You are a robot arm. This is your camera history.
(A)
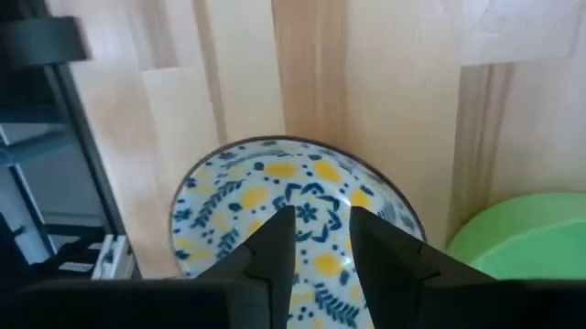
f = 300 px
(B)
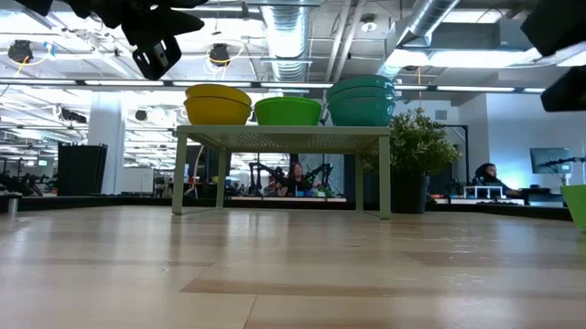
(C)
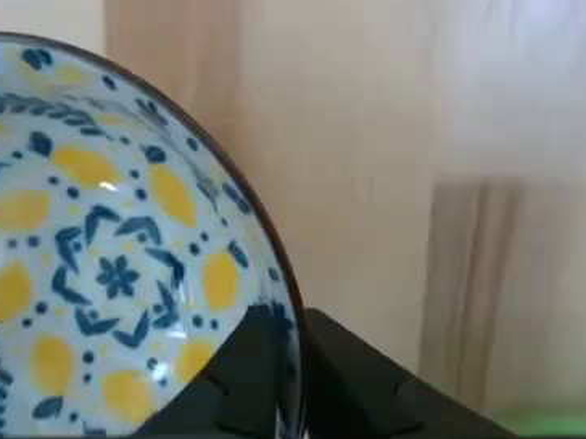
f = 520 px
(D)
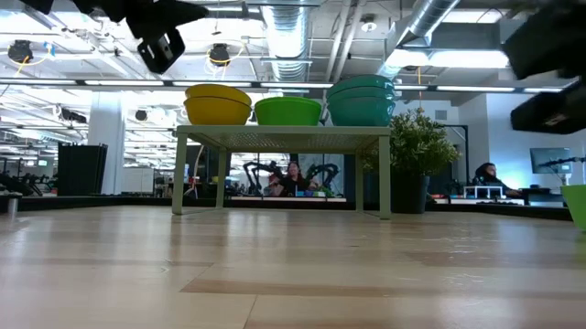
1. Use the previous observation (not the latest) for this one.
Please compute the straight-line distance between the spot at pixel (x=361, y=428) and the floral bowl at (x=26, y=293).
11.1 cm
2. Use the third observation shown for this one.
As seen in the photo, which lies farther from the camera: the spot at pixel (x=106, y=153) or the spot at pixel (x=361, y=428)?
the spot at pixel (x=106, y=153)
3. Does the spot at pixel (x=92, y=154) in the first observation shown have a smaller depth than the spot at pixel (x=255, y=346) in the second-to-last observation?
no
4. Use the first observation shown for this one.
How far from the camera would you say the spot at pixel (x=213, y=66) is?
17.0 cm
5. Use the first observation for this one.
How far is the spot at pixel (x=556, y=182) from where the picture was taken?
14.8 cm
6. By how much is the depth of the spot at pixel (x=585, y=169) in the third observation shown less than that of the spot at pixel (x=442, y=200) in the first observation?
2.4 cm
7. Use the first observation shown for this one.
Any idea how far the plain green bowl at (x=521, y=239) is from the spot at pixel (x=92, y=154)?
26.0 cm
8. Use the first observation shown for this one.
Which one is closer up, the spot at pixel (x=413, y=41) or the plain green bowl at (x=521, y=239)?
the plain green bowl at (x=521, y=239)
